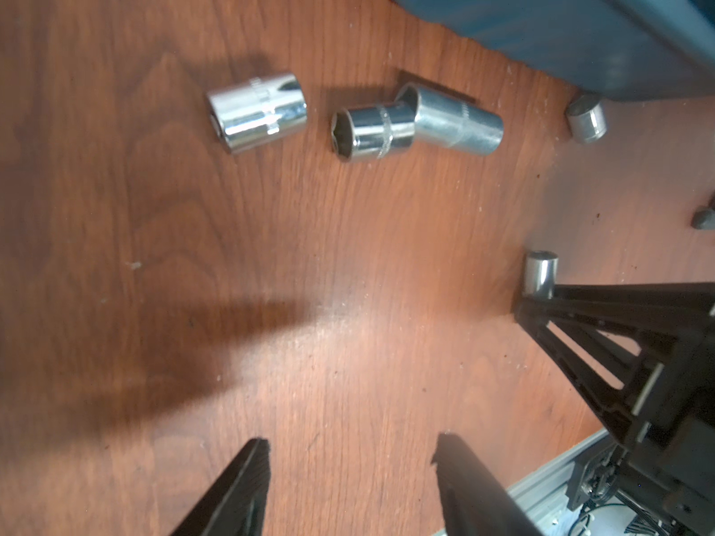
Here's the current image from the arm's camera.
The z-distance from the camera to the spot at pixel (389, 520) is 18.9 cm.
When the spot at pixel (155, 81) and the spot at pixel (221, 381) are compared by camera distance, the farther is the spot at pixel (221, 381).
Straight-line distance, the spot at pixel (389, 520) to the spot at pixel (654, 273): 34.4 cm.
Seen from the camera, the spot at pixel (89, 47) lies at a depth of 7.5 cm.
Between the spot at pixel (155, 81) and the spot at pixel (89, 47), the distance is 1.4 cm.
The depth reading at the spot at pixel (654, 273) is 31.0 cm.
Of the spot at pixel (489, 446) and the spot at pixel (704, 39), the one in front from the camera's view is the spot at pixel (704, 39).
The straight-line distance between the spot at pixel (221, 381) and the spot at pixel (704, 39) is 18.2 cm.
